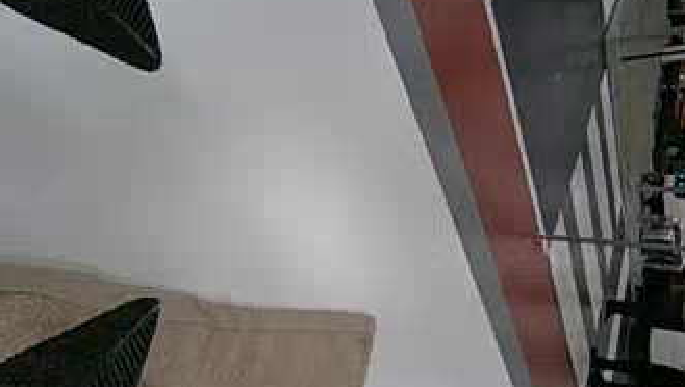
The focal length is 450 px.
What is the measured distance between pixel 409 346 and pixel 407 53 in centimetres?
172.1

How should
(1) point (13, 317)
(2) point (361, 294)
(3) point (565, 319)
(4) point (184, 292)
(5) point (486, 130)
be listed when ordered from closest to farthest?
1. (1) point (13, 317)
2. (4) point (184, 292)
3. (2) point (361, 294)
4. (5) point (486, 130)
5. (3) point (565, 319)

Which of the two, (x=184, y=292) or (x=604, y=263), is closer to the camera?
(x=184, y=292)

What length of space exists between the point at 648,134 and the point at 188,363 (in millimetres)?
10910

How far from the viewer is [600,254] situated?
560.7 cm

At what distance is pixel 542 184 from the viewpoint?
143.97 inches

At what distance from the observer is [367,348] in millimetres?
422

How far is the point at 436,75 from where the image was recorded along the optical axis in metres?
2.226

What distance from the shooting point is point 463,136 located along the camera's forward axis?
2.476 m

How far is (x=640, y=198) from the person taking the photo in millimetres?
7684

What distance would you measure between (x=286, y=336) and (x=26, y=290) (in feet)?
0.597

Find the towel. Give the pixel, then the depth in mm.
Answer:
(263,360), 334 mm

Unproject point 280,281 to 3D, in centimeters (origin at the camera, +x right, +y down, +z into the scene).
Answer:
(-4.9, 7.0, 35.8)

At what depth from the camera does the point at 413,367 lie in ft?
1.691

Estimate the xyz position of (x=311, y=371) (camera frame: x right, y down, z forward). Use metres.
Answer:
(-0.026, 0.146, 0.371)

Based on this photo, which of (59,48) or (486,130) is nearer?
(59,48)

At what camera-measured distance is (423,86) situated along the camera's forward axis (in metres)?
2.126

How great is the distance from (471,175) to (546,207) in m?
1.560
